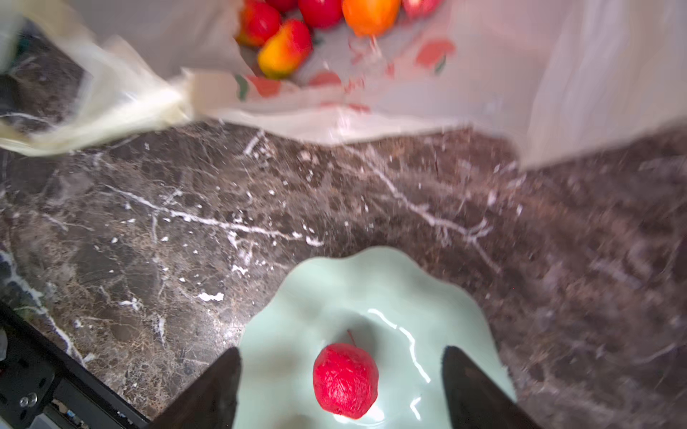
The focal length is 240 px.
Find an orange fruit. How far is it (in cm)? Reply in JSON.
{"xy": [370, 15], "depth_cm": 29.0}
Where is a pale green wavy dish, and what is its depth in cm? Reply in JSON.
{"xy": [370, 294], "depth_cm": 23.2}
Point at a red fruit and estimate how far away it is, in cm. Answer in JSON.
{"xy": [344, 371], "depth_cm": 19.9}
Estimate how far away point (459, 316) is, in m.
0.201
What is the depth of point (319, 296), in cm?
23.1
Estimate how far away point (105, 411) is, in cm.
27.3
